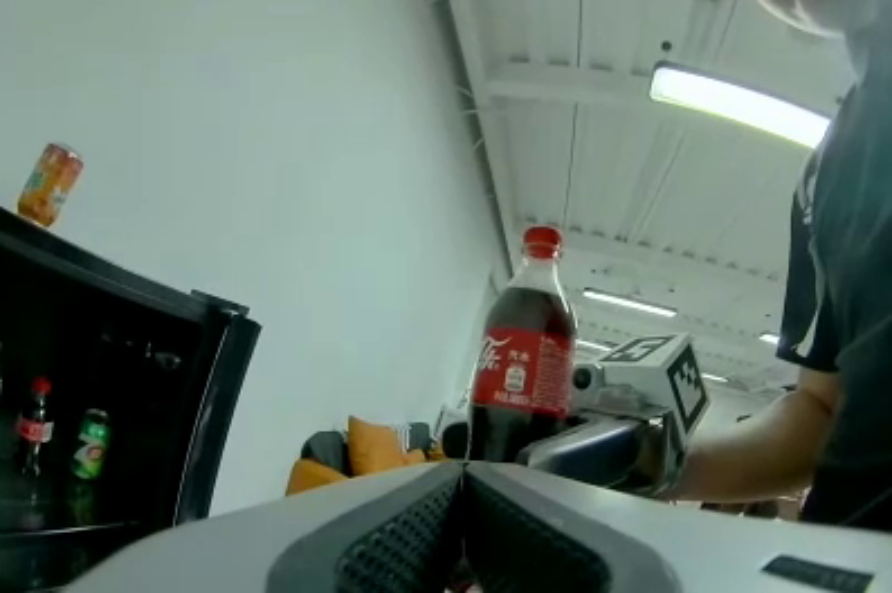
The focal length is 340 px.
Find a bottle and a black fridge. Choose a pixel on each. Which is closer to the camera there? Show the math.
Bottle: at (524, 360), depth ~ 19.1 cm
Black fridge: at (149, 356), depth ~ 39.7 cm
Compare the depths: 19.1 < 39.7
Answer: bottle
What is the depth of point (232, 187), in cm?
78.5
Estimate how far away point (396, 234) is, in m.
1.68
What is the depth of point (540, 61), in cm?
173.5
